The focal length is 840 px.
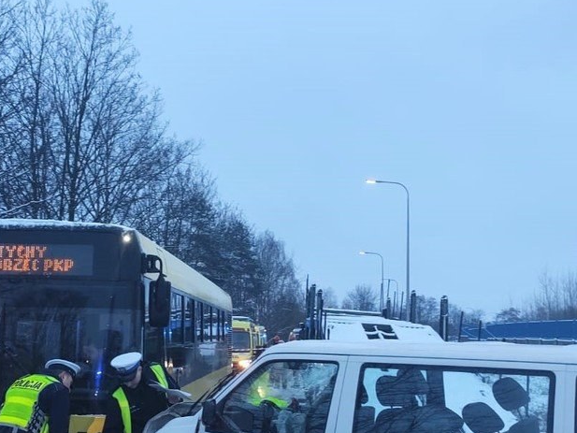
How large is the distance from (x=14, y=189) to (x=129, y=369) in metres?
13.9

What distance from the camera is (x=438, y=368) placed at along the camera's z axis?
5.44 m

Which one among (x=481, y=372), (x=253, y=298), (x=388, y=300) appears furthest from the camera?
(x=253, y=298)

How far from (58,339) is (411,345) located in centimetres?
385

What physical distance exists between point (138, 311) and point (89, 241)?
86cm

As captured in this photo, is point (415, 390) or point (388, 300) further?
point (388, 300)

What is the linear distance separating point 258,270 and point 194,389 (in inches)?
2352

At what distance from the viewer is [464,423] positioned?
5334 mm

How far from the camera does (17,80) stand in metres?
21.0

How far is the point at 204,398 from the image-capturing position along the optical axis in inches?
247

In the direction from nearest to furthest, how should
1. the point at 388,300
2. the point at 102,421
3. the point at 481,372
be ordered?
the point at 481,372, the point at 102,421, the point at 388,300

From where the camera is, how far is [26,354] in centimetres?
794

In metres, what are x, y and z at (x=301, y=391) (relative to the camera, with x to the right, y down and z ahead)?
(0.09, 1.22, 5.88)

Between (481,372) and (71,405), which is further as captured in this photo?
(71,405)

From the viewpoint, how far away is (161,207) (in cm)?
4001

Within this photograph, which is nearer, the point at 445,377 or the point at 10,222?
the point at 445,377

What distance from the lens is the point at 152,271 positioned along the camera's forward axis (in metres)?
8.62

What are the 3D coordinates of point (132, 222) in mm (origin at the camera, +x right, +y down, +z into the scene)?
(-6711, 243, 35569)

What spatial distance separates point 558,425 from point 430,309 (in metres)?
56.8

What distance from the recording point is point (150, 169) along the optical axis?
3482 cm

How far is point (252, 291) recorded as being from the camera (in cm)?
7001

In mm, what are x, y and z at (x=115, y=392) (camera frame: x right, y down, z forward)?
(-1531, 1560, 7298)

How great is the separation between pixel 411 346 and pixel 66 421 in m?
2.79
